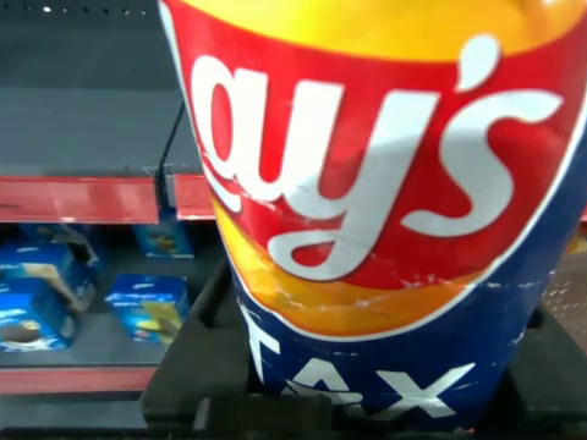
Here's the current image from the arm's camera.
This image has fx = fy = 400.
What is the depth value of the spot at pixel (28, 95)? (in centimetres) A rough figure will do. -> About 42 centimetres.
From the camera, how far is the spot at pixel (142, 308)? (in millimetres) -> 602 millimetres from the camera.
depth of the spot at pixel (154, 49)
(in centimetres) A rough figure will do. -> Close to 49 centimetres.
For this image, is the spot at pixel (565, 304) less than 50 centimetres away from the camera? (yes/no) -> Yes.
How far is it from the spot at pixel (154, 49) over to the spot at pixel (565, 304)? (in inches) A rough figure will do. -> About 21 inches apart.
